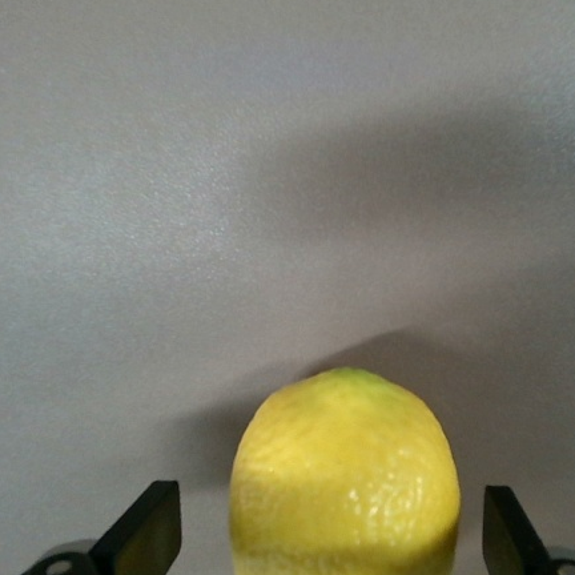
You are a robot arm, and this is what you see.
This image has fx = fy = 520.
<question>Lateral offset, tool tip to the lemon seen at (345, 499), in centimetres?</question>
<answer>0.6 cm to the right</answer>
<question>In the hand cam, gripper up or down to aim squarely at the lemon seen at (345, 499)?</question>
<answer>up</answer>
